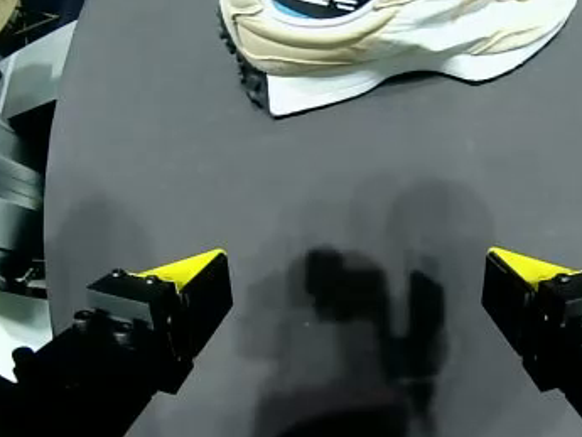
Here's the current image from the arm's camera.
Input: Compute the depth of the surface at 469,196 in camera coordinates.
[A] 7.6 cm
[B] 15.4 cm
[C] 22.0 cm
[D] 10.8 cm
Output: [C] 22.0 cm
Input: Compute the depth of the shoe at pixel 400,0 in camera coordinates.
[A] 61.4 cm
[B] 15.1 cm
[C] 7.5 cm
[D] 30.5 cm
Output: [B] 15.1 cm
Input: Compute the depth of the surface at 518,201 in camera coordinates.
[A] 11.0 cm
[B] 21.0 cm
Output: [B] 21.0 cm
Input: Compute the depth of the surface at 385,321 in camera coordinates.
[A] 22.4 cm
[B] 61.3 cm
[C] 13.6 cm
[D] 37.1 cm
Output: [A] 22.4 cm
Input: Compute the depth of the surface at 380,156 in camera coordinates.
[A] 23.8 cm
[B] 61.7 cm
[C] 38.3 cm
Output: [A] 23.8 cm
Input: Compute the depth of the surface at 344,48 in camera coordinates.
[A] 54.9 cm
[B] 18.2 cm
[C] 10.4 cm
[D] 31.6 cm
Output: [B] 18.2 cm
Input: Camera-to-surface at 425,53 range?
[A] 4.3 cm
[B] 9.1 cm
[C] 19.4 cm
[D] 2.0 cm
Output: [C] 19.4 cm
